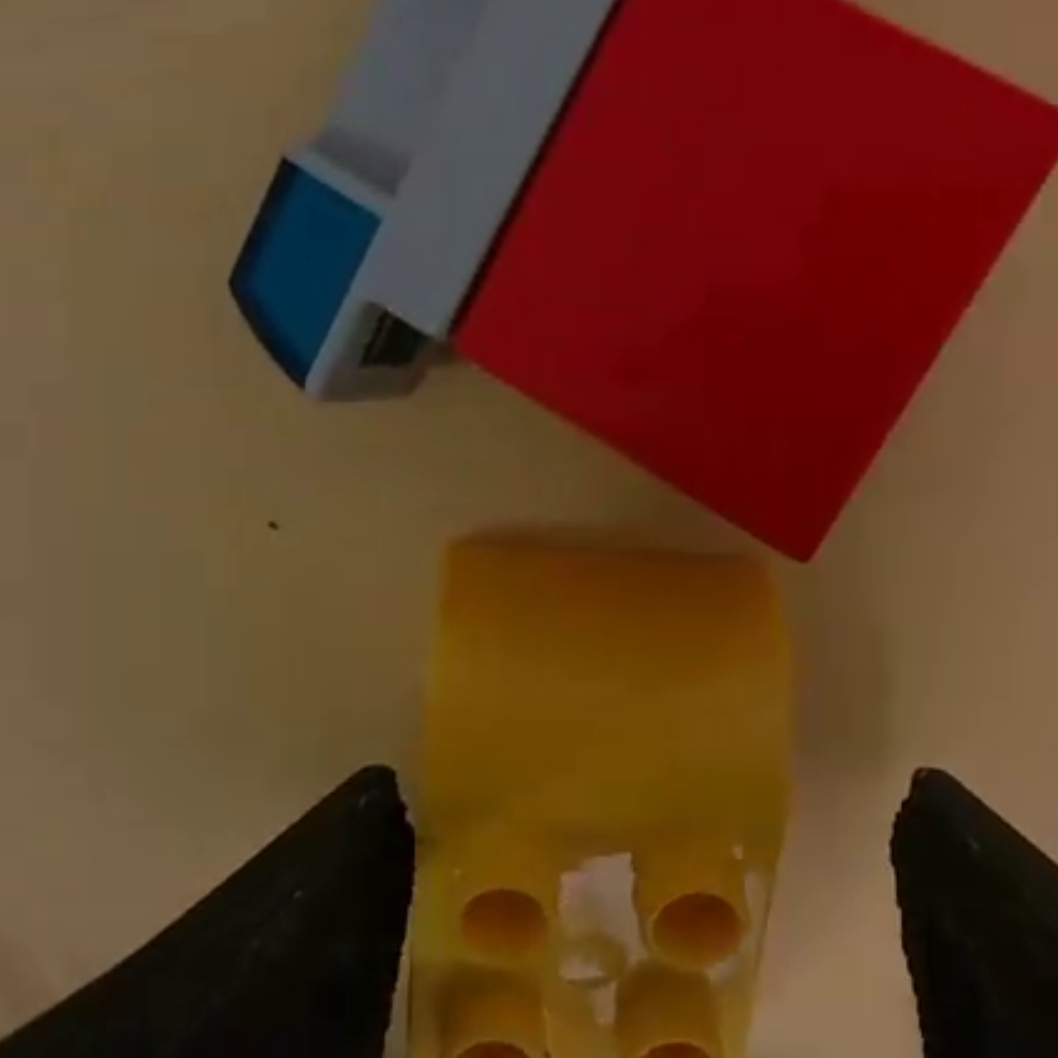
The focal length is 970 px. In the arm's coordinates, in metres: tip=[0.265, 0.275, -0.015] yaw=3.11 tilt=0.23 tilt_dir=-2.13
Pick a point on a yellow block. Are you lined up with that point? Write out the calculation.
Yellow block: at (612, 689)
Spot straight below the gripper: (649, 823)
Offset right in the picture ≈ -0.004 m
Offset up in the picture ≈ 0.018 m
Picture right, in the arm's axes = (cos(yaw), sin(yaw)) = (cos(3.11), sin(3.11)) = (-1.000, 0.032)
Picture up, in the arm's axes = (-sin(yaw), cos(yaw)) = (-0.032, -1.000)
Move = offset right × picture right + offset up × picture up = -0.004 × (-1.000, 0.032) + 0.018 × (-0.032, -1.000) = (0.003, -0.018) m
New position = tip + move = (0.265, 0.275) + (0.003, -0.018) = (0.268, 0.257) m
Length of the move = √(0.003² + (-0.018)²) = 0.018 m
Lined up (within 0.02 m)? 0.018 < 0.02, so yes
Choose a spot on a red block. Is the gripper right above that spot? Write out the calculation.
Red block: at (773, 214)
Spot straight below the gripper: (649, 823)
Offset right in the picture ≈ 0.007 m
Offset up in the picture ≈ 0.057 m
Picture right, in the arm's axes = (cos(yaw), sin(yaw)) = (cos(3.11), sin(3.11)) = (-1.000, 0.032)
Picture up, in the arm's axes = (-sin(yaw), cos(yaw)) = (-0.032, -1.000)
Move = offset right × picture right + offset up × picture up = 0.007 × (-1.000, 0.032) + 0.057 × (-0.032, -1.000) = (-0.009, -0.057) m
New position = tip + move = (0.265, 0.275) + (-0.009, -0.057) = (0.256, 0.218) m
Length of the move = √((-0.009)² + (-0.057)²) = 0.058 m
Lined up (within 0.02 m)? 0.058 ≥ 0.02, so no
